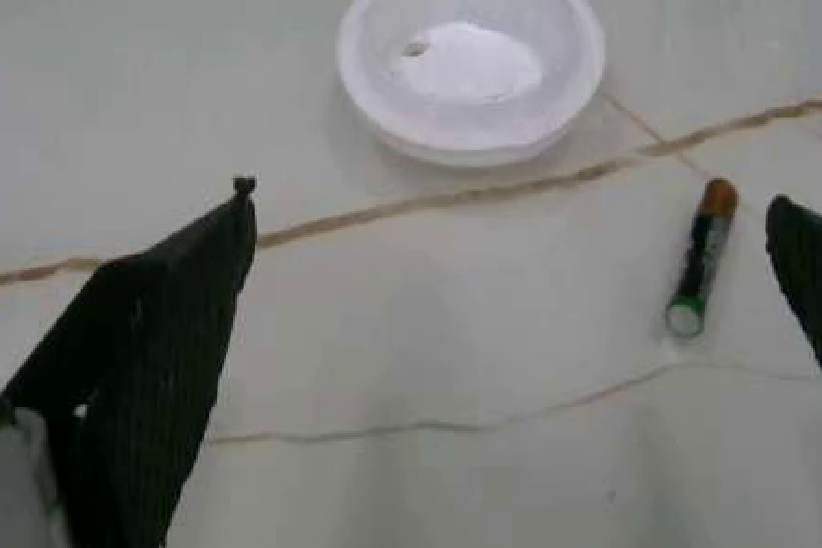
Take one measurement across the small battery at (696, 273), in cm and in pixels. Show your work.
Physical size ≈ 4.7 cm
Endpoints: (678, 338), (723, 178)
Apparent size = sqrt((723 - 678)^2 + (338 - 178)^2) = 166 px
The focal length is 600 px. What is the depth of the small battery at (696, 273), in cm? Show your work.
Distance = focal length * physical size / apparent size = 600 * 4.7 / 166 = 17.0 cm
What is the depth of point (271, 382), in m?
0.162
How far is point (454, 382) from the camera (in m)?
0.160
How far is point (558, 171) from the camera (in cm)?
20.6
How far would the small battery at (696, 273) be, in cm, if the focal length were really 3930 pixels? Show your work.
Distance = focal length * physical size / apparent size = 3930 * 4.7 / 166 = 111.3 cm
